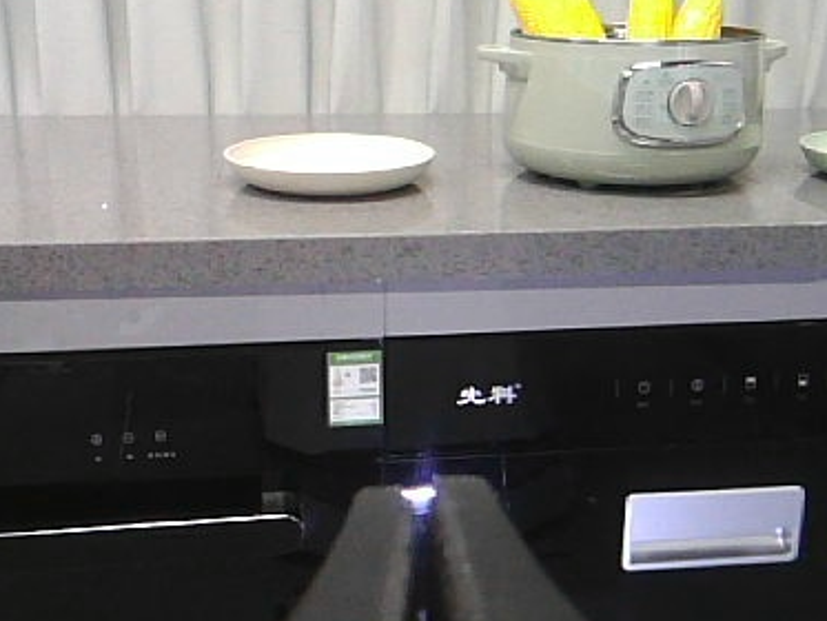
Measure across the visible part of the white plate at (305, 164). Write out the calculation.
Real span ≈ 17.5 cm
Endpoints: (229, 164), (429, 164)
Span in pixels = 429 - 229 = 200 px
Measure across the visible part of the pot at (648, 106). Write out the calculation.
Real span ≈ 23.0 cm
Endpoints: (505, 109), (762, 104)
Span in pixels = sqrt((762 - 505)^2 + (109 - 104)^2) = 257 px
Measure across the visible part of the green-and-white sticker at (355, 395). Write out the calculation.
Real span ≈ 6.2 cm
Endpoints: (355, 351), (355, 424)
Span in pixels = 424 - 351 = 73 px
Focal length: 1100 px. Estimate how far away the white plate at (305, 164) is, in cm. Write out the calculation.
Depth = focal length * real span / span in pixels = 1100 * 17.5 / 200 = 96.2 cm
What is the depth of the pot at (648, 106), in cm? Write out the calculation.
Depth = focal length * real span / span in pixels = 1100 * 23.0 / 257 = 98.4 cm
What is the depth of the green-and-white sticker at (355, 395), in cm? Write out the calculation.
Depth = focal length * real span / span in pixels = 1100 * 6.2 / 73 = 93.4 cm
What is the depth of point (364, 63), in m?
1.435
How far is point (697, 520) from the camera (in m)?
0.975
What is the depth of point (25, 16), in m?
1.391
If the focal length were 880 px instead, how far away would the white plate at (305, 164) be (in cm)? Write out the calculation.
Depth = focal length * real span / span in pixels = 880 * 17.5 / 200 = 77.0 cm
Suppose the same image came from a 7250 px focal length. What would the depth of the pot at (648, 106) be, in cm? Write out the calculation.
Depth = focal length * real span / span in pixels = 7250 * 23.0 / 257 = 648.8 cm
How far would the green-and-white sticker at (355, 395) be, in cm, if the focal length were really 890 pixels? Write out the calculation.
Depth = focal length * real span / span in pixels = 890 * 6.2 / 73 = 75.6 cm
